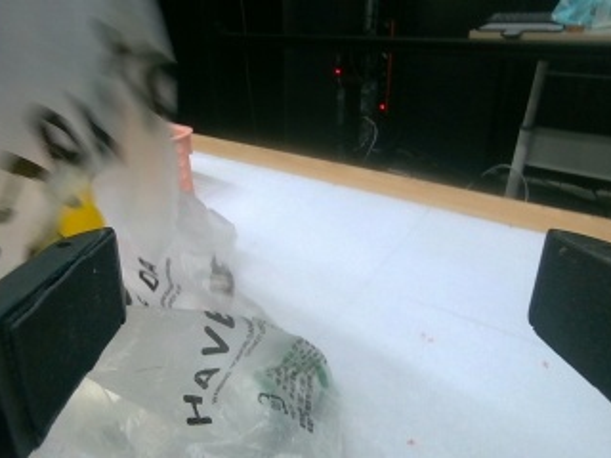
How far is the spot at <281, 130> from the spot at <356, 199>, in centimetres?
roughly 118.6 centimetres
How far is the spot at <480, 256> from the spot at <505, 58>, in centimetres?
roughly 76.2 centimetres
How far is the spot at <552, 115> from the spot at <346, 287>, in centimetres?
roughly 144.5 centimetres
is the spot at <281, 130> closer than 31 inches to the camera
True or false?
false
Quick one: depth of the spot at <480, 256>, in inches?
Roughly 14.0 inches from the viewpoint.
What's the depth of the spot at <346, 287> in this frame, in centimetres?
Maybe 33.1 centimetres.
